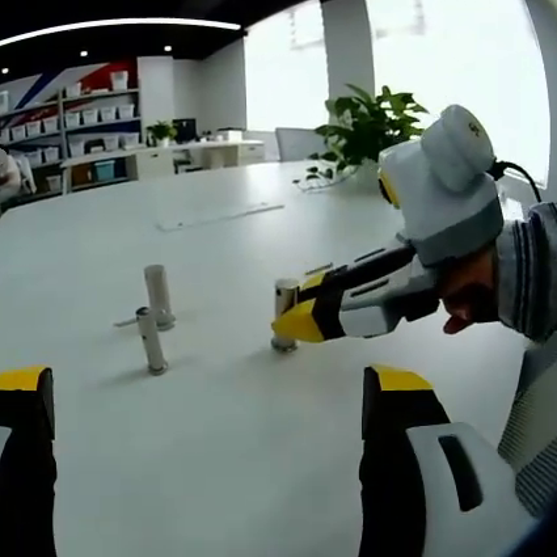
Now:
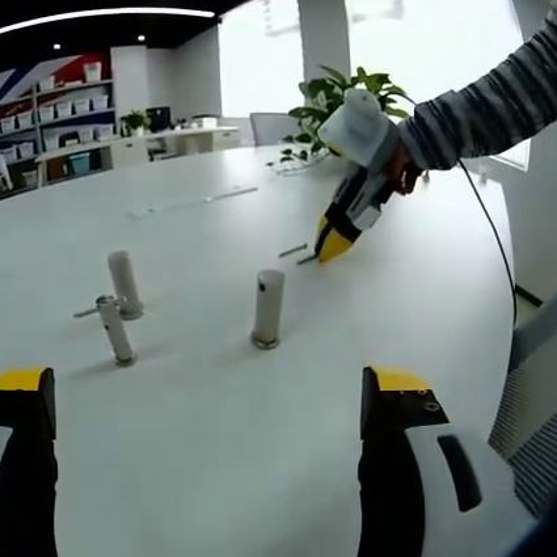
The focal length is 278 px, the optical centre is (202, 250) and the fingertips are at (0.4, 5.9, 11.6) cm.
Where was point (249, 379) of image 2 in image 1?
[268, 389]
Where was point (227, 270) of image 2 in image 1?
[253, 285]
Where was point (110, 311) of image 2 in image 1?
[149, 322]
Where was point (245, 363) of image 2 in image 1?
[266, 373]
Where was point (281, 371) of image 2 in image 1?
[298, 381]
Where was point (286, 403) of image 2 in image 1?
[301, 409]
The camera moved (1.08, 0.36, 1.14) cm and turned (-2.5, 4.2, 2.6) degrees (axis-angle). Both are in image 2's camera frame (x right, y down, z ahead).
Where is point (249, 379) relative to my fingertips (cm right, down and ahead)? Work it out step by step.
In image 1: (268, 389)
Lens distortion: too large to triangulate
Depth ≈ 18.7 cm
Right of the camera ≈ 3.5 cm
Down from the camera ≈ 9.5 cm
From the fingertips = (right, down, depth) - fingertips = (3.5, 9.5, 18.7) - (0.4, 5.9, 11.6) = (3.1, 3.6, 7.1) cm
Between the fingers? no
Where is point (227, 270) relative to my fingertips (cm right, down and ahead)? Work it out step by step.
In image 1: (253, 285)
Lens distortion: small
Without the rotation = (253, 285) rotated by (2.5, -4.2, -2.6) degrees = (233, 271)
Shift in x = 233 - 227 = 6 px, too small to triangulate
Depth ≈ 32.3 cm
Right of the camera = (x - centre x) · depth / focal length = (227 - 202) · 32.3 / 278 = 2.9 cm
Down from the camera = (y - centre y) · depth / focal length = (270 - 250) · 32.3 / 278 = 2.3 cm
From the fingertips = (right, down, depth) - fingertips = (2.9, 2.3, 32.3) - (0.4, 5.9, 11.6) = (2.5, -3.6, 20.7) cm
Between the fingers? no
